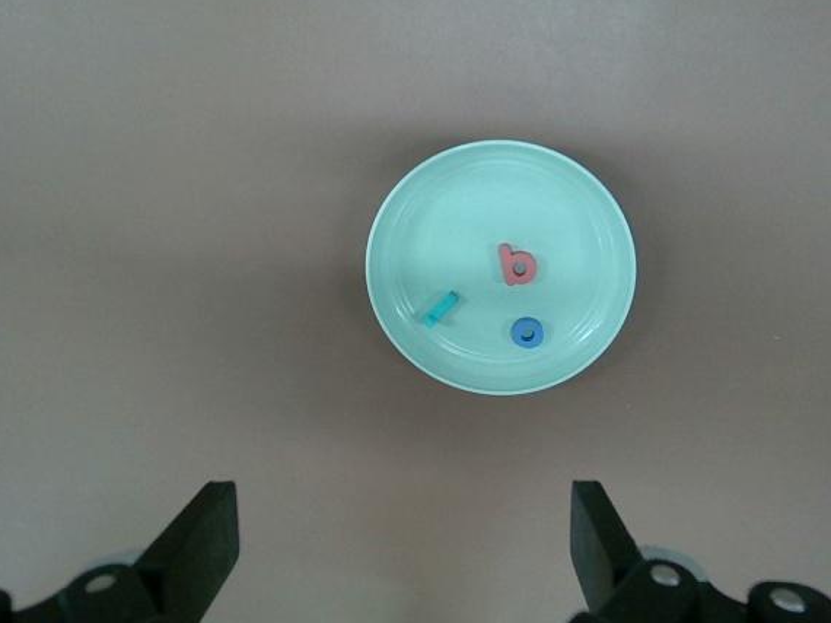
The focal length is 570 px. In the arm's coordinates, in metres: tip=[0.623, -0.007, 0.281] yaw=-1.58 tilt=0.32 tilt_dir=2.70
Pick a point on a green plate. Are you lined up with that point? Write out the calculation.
Green plate: at (484, 196)
Going straight down, the gripper lands at: (477, 222)
Offset right in the image ≈ 0.005 m
Offset up in the image ≈ 0.020 m
Image right, in the arm's axes = (cos(yaw), sin(yaw)) = (cos(-1.58), sin(-1.58)) = (-0.009, -1.000)
Image up, in the arm's axes = (-sin(yaw), cos(yaw)) = (1.000, -0.009)
Move = offset right * image right + offset up * image up = 0.005 * (-0.009, -1.000) + 0.020 * (1.000, -0.009) = (0.020, -0.005) m
Goal = tip + move = (0.623, -0.007) + (0.020, -0.005) = (0.643, -0.012) m
Length of the move = sqrt(0.020^2 + (-0.005)^2) = 0.021 m
Lined up (within 0.02 m)? 0.021 >= 0.02, so no
